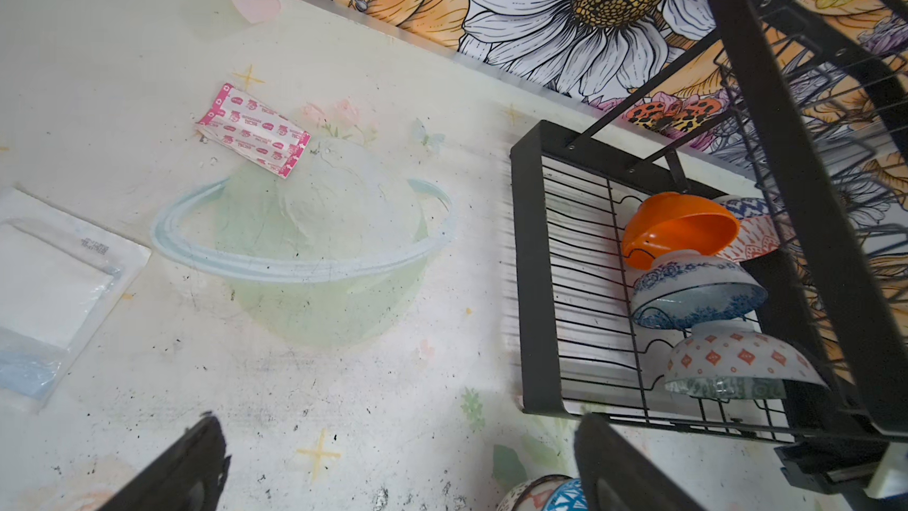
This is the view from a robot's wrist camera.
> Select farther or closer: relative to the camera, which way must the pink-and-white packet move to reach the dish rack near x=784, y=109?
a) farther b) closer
b
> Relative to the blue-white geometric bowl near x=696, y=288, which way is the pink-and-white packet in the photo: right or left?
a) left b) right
a
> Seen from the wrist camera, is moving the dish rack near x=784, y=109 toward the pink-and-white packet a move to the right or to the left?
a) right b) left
b
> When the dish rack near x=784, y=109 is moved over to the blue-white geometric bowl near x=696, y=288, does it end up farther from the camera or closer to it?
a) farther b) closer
a
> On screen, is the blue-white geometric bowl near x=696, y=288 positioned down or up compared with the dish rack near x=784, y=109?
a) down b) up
a
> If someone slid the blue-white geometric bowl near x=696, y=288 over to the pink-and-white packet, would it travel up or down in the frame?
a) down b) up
b
